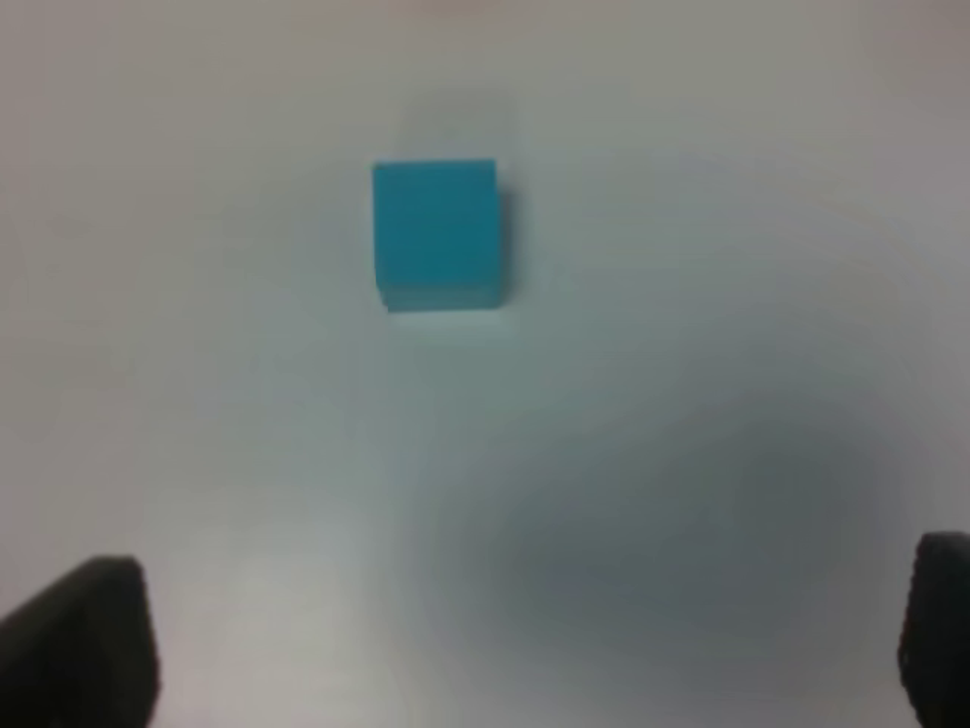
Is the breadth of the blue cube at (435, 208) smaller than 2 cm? no
